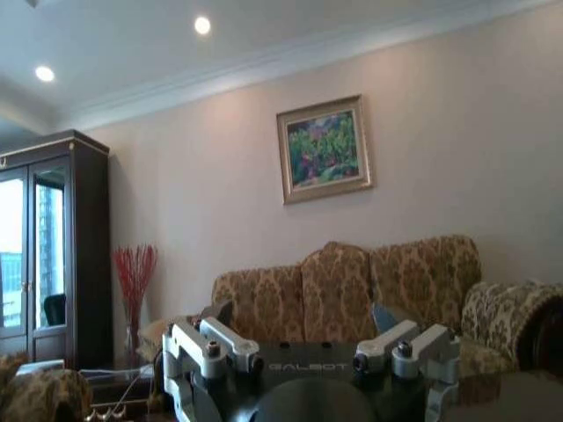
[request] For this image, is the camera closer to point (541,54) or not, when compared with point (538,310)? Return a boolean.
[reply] false
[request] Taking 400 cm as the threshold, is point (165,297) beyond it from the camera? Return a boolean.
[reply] false
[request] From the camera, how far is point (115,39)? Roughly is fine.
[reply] about 242 cm
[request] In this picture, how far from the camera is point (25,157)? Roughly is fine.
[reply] about 262 cm
